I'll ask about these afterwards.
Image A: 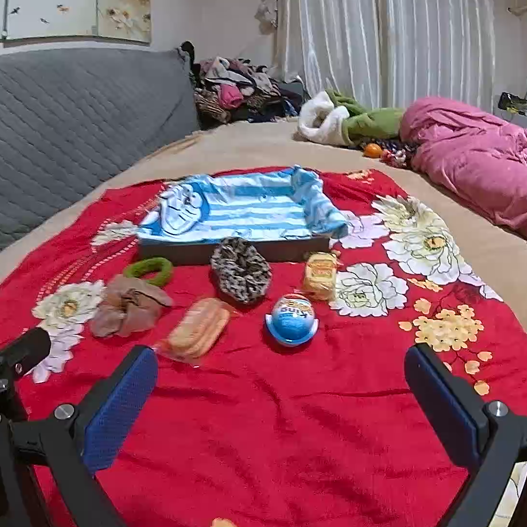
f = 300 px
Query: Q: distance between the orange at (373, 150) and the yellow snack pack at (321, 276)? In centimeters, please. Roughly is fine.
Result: Around 80 centimeters.
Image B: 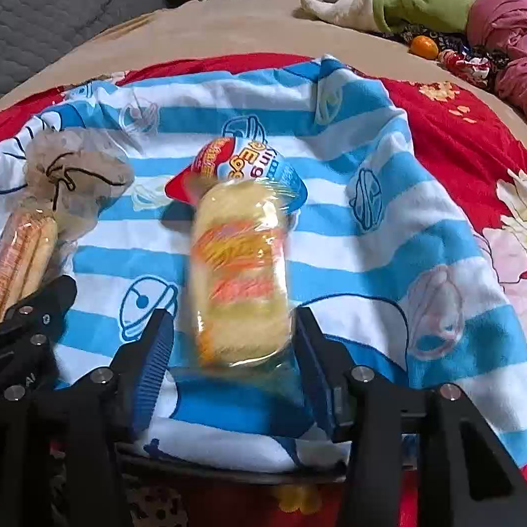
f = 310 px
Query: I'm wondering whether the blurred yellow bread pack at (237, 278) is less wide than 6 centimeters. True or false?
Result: True
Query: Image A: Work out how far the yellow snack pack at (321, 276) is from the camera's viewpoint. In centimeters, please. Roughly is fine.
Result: It's roughly 37 centimeters from the lens.
